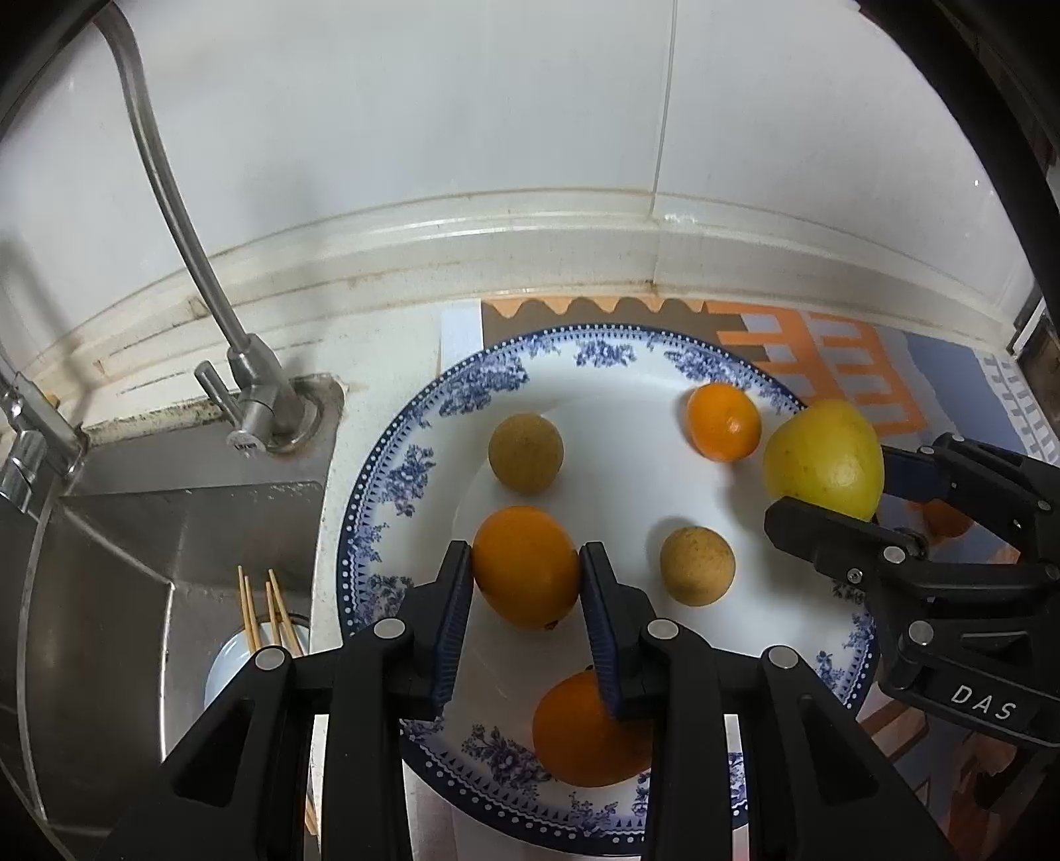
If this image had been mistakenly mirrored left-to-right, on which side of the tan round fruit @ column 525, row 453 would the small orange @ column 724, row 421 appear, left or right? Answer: Left
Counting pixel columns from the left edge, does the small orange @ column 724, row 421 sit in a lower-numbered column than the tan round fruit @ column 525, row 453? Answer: No
